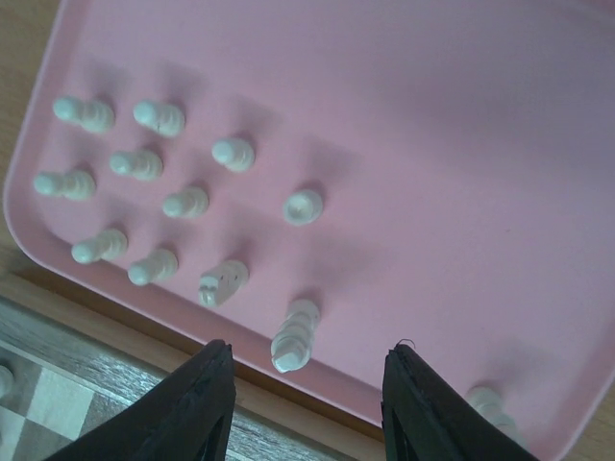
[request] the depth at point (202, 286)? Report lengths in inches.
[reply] 6.2
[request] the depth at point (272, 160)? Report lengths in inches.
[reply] 7.3
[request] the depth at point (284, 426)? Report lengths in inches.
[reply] 7.1
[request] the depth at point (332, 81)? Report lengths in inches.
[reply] 7.0
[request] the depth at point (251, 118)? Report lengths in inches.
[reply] 7.3
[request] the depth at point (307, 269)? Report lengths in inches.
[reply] 7.5
